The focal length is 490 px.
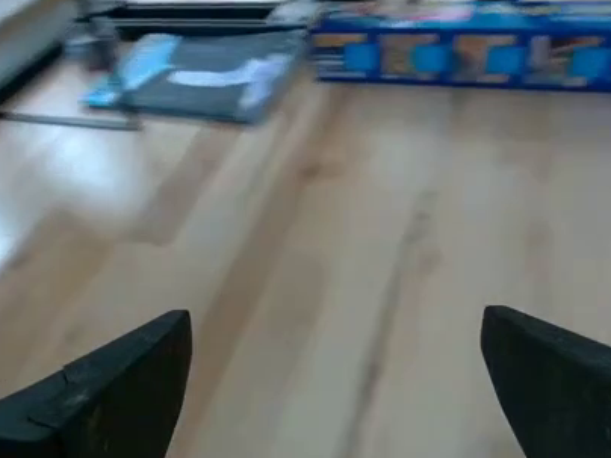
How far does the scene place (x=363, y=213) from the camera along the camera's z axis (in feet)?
1.219

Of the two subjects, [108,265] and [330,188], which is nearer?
[108,265]

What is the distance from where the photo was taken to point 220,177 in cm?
42.1

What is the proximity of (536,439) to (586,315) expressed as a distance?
0.788 feet

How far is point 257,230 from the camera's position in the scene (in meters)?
0.370

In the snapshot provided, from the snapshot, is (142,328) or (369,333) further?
(369,333)

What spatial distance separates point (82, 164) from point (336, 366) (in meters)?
0.323

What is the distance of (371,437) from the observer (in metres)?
0.254

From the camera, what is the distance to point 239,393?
27.9cm

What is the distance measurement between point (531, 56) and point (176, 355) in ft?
1.462

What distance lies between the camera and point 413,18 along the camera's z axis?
45.8 cm

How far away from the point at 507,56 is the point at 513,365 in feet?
1.371

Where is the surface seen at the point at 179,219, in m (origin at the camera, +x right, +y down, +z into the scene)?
(-0.101, -0.007, 0.388)

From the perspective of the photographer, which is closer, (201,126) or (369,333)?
(369,333)

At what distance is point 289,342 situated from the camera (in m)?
0.299

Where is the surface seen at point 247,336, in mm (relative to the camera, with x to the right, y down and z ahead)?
(-37, 67, 305)

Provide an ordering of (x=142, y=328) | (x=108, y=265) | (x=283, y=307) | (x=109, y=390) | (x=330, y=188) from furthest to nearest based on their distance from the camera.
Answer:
(x=330, y=188)
(x=108, y=265)
(x=283, y=307)
(x=142, y=328)
(x=109, y=390)

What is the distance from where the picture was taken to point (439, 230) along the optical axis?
0.351 m

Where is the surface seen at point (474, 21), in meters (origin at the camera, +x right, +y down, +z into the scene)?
(0.148, -0.182, 0.442)

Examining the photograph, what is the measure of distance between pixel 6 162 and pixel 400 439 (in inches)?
17.72

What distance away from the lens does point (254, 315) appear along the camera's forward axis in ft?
1.036

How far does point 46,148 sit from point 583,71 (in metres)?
0.509

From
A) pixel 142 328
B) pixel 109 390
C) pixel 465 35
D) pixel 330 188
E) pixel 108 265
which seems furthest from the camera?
pixel 465 35
